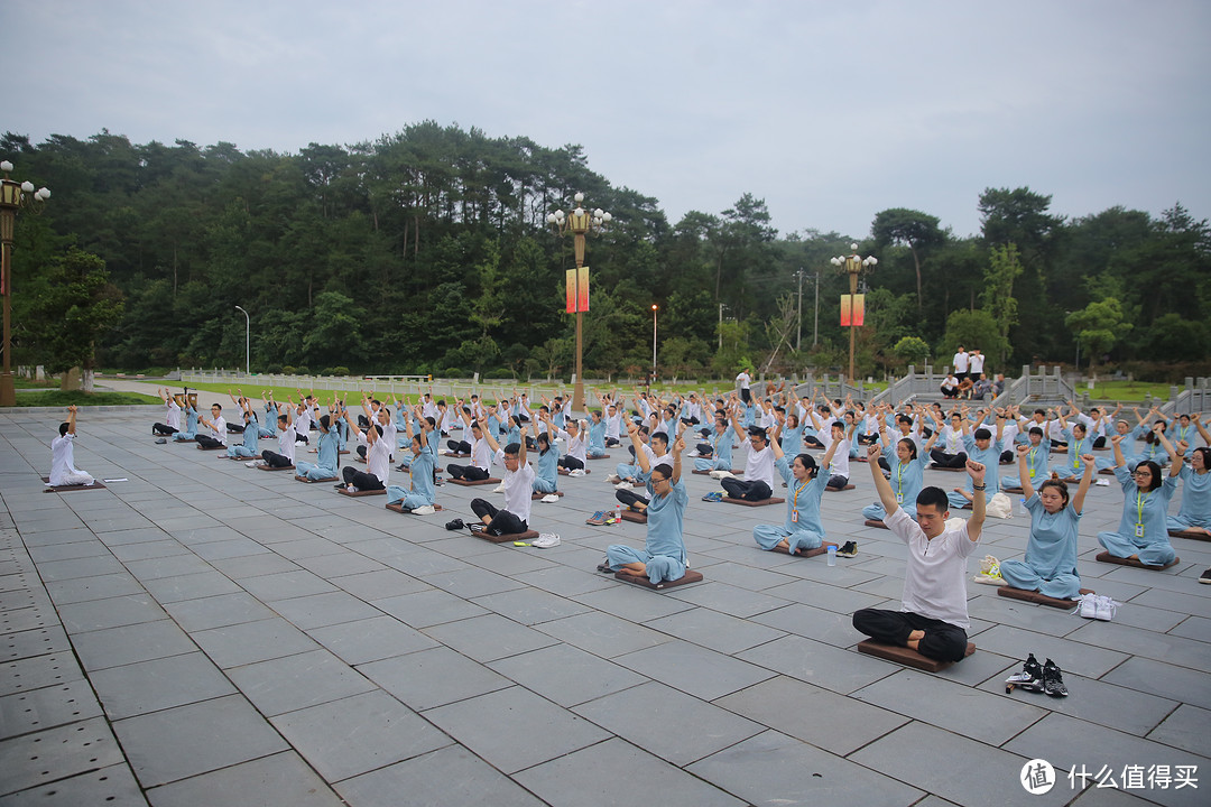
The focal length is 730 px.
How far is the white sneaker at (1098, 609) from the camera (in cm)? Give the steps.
Opposite edges: (1078, 603), (1116, 611)
Physical span parallel to the image plane ≈ 32.6 cm
Span in the image = sqrt((1116 - 1078)^2 + (611 - 603)^2) = 39 px
Distance from the camera = focal length * physical span / span in the image = 730 * 32.6 / 39 = 610.2 cm
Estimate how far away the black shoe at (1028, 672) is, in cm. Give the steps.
Opposite edges: (1028, 653), (1028, 690)
Physical span parallel to the image plane ≈ 24.4 cm
Span in the image = 690 - 653 = 37 px
Distance from the camera = focal length * physical span / span in the image = 730 * 24.4 / 37 = 481.4 cm
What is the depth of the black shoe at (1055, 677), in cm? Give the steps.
Opposite edges: (1047, 657), (1060, 697)
Physical span parallel to the image plane ≈ 27.3 cm
Span in the image = sqrt((1060 - 1047)^2 + (697 - 657)^2) = 42 px
Distance from the camera = focal length * physical span / span in the image = 730 * 27.3 / 42 = 474.5 cm
